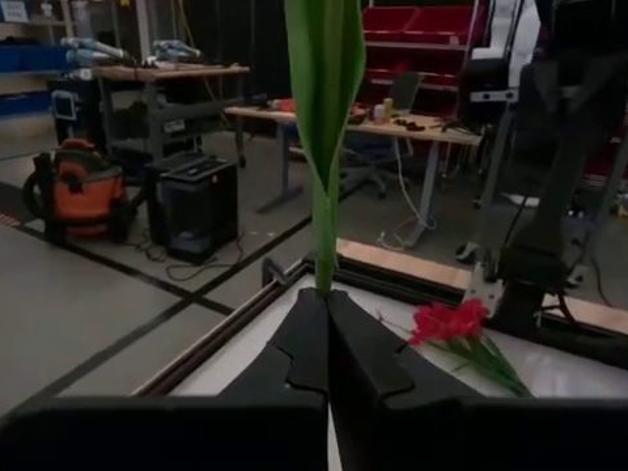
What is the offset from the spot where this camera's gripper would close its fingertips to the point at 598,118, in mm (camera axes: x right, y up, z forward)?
(243, 122, 271)

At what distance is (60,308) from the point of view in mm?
2096

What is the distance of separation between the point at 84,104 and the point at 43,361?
247.9cm

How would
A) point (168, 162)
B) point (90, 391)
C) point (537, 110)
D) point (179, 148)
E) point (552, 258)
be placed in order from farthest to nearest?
point (179, 148), point (168, 162), point (90, 391), point (552, 258), point (537, 110)

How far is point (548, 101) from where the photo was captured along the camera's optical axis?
1.265 ft

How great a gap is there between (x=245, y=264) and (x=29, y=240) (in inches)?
59.25

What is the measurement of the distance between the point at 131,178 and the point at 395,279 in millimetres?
2801

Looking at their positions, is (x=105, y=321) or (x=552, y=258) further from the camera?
(x=105, y=321)

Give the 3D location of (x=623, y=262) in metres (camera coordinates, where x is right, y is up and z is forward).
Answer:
(2.088, -0.182, 2.956)

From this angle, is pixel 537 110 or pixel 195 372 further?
pixel 195 372

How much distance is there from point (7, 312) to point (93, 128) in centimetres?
201.5

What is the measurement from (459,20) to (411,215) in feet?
6.037

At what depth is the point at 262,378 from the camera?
6.2 cm

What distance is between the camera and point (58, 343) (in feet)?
6.097

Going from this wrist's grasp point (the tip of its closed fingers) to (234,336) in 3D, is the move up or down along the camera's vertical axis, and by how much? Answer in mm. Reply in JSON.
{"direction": "down", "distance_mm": 132}

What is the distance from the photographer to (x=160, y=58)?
4.166 m

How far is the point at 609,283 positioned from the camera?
268.7 cm

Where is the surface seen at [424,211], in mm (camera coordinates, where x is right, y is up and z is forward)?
(823, 182, 3228)

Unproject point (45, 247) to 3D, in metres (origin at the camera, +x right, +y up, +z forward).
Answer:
(-1.766, -0.081, 2.667)

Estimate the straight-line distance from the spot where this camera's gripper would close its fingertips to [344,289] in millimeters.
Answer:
673

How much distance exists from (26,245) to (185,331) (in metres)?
1.509

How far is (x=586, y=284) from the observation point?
8.788 feet

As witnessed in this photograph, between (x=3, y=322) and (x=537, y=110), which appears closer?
(x=537, y=110)

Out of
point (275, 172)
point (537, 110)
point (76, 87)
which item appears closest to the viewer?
point (537, 110)

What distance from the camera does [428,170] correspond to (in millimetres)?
3067

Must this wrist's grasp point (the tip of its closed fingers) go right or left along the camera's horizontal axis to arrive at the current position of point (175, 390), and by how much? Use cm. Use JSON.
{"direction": "left", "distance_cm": 18.0}

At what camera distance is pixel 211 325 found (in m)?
2.057
